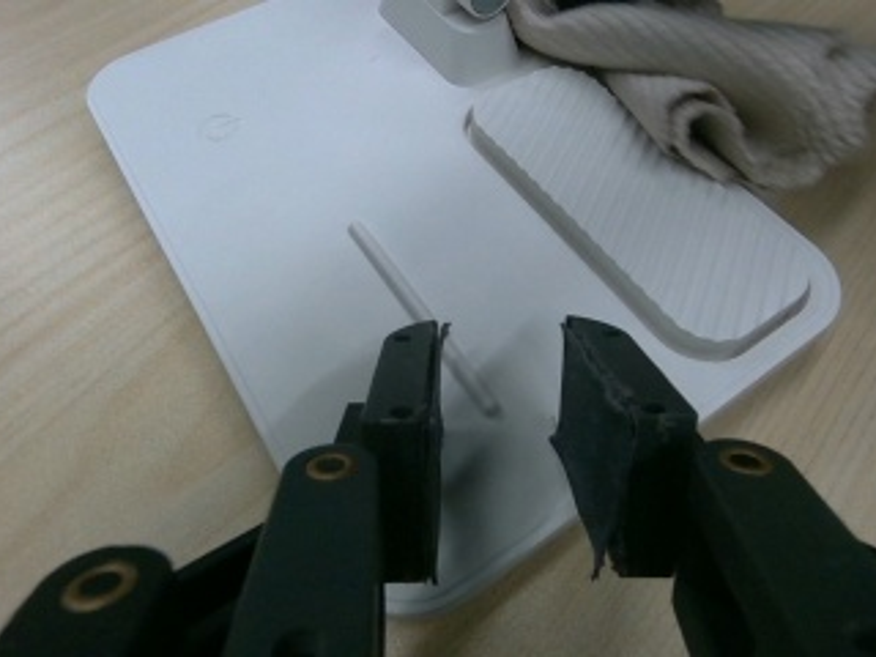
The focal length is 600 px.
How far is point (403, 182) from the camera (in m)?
0.143
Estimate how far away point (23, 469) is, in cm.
12.2
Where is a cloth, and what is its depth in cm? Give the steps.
Pixel: (699, 83)
Edge pixels: (524, 42), (866, 128)
Apparent size = sqrt((866 - 524)^2 + (128 - 42)^2) = 353 px
True size ≈ 8.5 cm
Distance from the camera = focal length * true size / apparent size = 600 * 8.5 / 353 = 14.4 cm
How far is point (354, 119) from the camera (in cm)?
15.4
